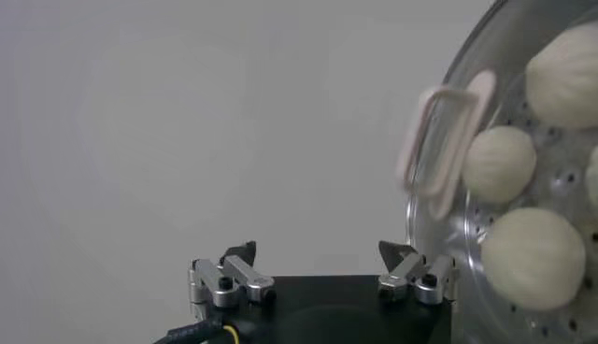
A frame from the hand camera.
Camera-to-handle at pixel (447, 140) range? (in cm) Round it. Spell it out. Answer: Thirty-five centimetres
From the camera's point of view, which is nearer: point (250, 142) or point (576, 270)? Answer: Point (576, 270)
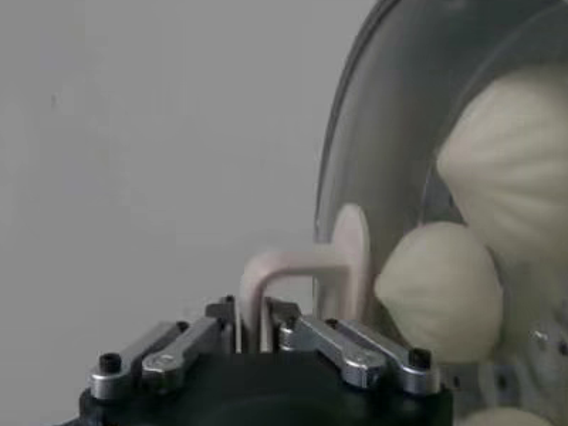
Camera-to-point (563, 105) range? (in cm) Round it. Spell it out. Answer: Seventeen centimetres
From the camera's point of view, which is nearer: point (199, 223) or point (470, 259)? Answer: Point (470, 259)
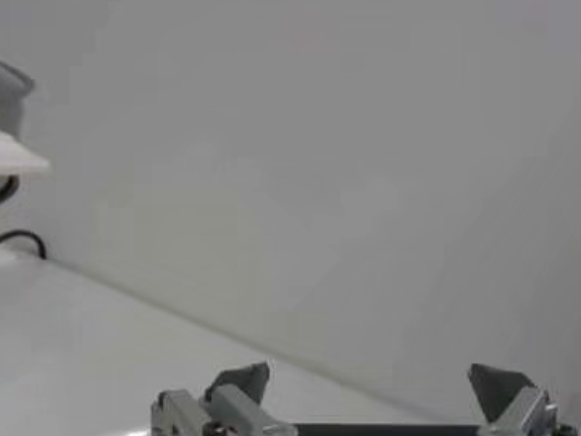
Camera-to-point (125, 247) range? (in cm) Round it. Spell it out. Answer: Sixty-three centimetres
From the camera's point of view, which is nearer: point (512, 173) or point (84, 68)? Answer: Point (512, 173)
